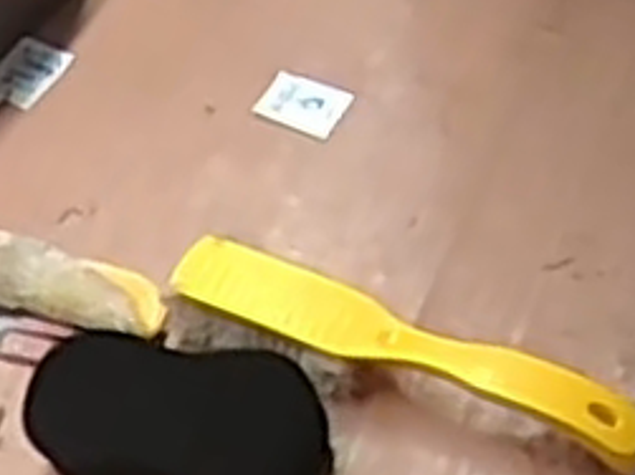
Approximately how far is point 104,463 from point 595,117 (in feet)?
1.043

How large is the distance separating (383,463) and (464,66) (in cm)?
25.1

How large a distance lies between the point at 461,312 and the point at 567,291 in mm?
53

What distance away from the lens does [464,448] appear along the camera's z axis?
71.2 cm

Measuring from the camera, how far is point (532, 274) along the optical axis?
75.5 cm

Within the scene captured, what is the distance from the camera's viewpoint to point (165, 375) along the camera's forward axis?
27.22 inches

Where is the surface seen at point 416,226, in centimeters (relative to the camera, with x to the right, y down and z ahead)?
(5.0, -0.6, 78.5)

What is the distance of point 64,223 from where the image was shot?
80.3cm

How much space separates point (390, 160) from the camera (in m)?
0.815

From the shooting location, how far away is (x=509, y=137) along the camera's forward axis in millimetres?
821

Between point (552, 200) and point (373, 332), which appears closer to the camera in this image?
point (373, 332)

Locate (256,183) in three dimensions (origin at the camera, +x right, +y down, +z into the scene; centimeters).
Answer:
(-3.1, -2.8, 80.9)

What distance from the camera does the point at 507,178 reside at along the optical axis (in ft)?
2.635

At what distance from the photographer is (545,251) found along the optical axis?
30.00 inches

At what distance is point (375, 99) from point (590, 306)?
0.183m

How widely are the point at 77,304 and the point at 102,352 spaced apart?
5.9 centimetres

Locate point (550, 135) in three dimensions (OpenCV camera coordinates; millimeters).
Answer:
(123, -54, 819)

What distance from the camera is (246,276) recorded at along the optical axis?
72.8cm

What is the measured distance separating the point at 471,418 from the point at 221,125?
22.2 centimetres

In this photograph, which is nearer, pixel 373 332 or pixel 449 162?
pixel 373 332
